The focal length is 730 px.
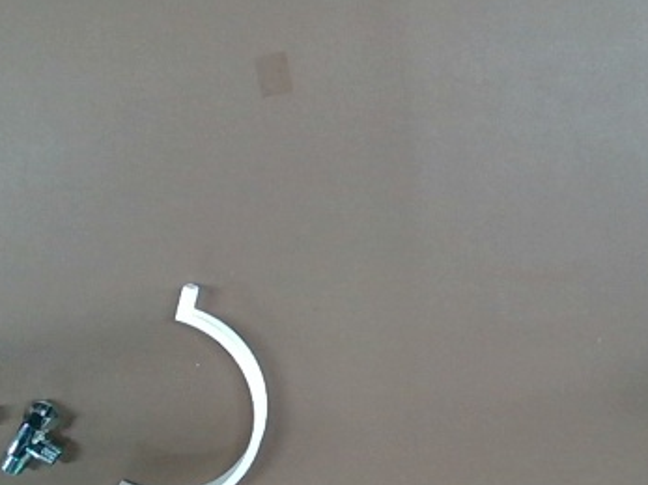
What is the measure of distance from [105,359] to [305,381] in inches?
6.06

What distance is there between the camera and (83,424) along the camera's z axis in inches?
21.95

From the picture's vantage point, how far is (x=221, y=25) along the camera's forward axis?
533 millimetres

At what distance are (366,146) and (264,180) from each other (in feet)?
0.260

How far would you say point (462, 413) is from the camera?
1.795ft

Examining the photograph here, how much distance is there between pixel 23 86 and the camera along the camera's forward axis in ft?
1.774

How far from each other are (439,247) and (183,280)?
19.3cm

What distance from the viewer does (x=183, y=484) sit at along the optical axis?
1.831 ft

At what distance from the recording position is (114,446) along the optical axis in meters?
0.558

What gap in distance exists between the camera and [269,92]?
0.535 meters

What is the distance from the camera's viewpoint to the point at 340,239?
0.541 m

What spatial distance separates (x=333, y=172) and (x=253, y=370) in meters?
0.159

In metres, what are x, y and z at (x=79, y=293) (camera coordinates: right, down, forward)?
(-0.185, 0.039, 0.550)

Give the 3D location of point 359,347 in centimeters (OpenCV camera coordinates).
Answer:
(2.7, 8.0, 54.6)

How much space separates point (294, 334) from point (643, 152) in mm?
292

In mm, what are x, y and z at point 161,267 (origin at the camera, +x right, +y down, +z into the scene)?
(-122, 19, 547)

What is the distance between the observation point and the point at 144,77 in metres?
0.537
